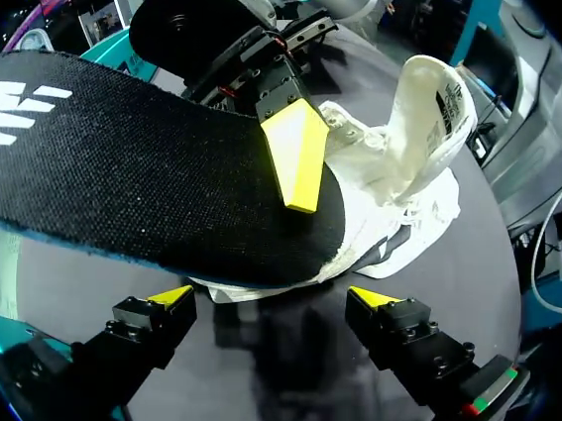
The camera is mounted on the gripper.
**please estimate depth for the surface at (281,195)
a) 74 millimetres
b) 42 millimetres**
a

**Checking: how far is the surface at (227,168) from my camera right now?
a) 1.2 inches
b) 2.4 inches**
b

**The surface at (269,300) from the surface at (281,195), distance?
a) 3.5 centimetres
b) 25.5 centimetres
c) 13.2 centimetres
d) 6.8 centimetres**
c

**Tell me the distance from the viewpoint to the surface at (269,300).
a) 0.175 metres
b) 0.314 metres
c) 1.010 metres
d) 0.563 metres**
a

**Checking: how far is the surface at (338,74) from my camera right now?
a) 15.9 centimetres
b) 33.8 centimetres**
b

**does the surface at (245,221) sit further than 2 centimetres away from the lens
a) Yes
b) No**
a

